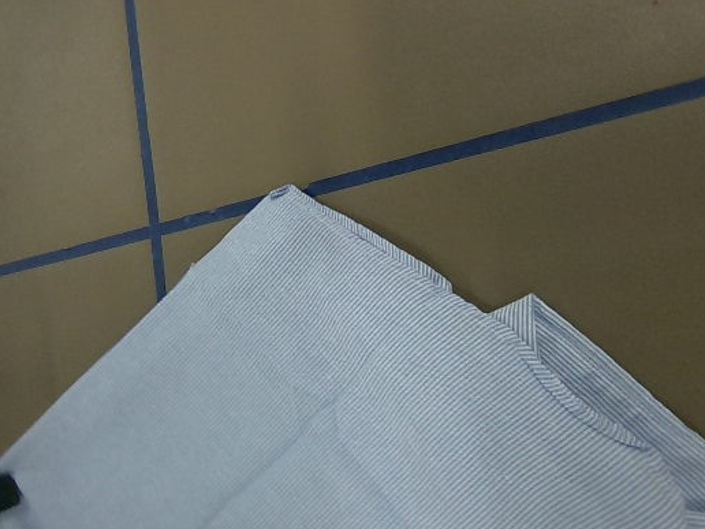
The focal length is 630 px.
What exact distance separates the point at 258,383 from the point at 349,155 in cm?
16.1

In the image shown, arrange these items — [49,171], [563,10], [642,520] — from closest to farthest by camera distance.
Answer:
[642,520] → [563,10] → [49,171]

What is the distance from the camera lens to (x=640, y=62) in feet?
1.113

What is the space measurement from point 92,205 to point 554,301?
36.5 cm

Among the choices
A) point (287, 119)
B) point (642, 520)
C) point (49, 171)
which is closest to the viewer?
point (642, 520)

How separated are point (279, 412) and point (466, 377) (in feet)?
0.412

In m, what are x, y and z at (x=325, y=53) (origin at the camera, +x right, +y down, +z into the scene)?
(-0.018, -0.141, 0.421)

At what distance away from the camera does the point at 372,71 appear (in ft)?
1.329

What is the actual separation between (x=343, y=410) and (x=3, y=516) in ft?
1.074

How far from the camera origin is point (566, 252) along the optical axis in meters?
0.350

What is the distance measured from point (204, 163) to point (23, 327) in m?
0.224

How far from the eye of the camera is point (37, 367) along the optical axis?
1.725 feet

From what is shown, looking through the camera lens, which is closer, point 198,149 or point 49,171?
point 198,149

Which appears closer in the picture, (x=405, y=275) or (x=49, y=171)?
(x=405, y=275)

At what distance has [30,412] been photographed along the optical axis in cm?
52.7

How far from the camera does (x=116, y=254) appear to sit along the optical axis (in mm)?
496

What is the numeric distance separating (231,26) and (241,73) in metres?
0.037

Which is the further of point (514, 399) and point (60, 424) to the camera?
point (60, 424)

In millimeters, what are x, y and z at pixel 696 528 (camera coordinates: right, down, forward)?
(171, 131, 313)

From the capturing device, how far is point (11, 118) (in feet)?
1.841

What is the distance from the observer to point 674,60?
1.090 ft

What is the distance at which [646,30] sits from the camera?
0.339 m

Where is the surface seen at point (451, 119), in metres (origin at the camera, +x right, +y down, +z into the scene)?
(0.060, -0.088, 0.381)
